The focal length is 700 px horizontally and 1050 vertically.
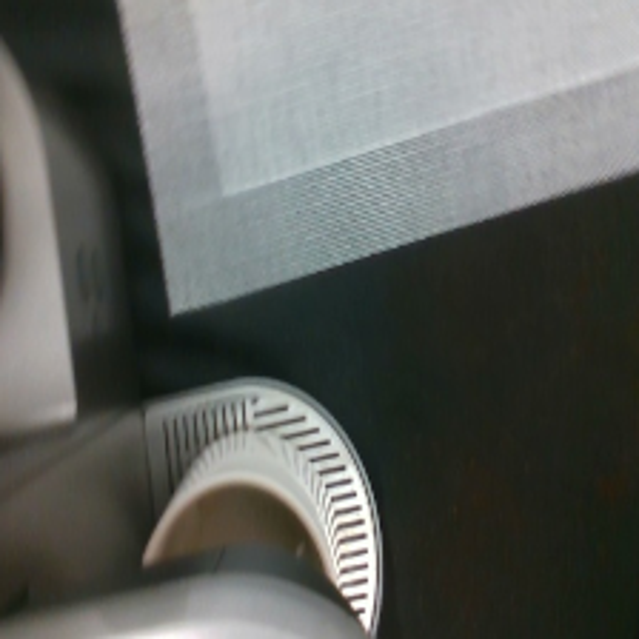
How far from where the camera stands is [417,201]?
0.433 metres

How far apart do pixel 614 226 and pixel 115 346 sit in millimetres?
301

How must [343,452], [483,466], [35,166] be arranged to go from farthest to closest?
1. [483,466]
2. [343,452]
3. [35,166]

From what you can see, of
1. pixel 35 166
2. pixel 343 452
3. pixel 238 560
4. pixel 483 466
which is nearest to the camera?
pixel 238 560

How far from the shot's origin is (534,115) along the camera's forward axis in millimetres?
436

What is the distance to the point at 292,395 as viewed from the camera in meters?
0.406

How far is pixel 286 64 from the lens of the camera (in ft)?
1.411

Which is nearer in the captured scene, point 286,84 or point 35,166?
point 35,166

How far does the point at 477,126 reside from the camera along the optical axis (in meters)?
0.435

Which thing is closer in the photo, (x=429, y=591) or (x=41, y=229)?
(x=41, y=229)

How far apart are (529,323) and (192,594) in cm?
29.5

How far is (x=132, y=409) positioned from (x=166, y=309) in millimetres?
54

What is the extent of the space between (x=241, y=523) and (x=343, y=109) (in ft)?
0.581

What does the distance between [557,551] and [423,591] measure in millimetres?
85

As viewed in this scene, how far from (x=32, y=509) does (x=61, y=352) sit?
6.1 centimetres

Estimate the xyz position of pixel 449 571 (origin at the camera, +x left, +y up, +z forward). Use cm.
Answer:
(-7.3, -10.4, 43.4)

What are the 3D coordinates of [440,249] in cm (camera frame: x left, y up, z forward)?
(-6.9, 2.9, 43.4)

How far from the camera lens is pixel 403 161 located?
433 millimetres

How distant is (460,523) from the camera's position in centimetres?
43.4

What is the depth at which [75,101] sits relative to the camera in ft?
1.384

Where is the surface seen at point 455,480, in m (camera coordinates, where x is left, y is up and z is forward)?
(-0.077, -0.066, 0.434)

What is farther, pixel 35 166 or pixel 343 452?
pixel 343 452

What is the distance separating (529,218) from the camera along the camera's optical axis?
436 mm
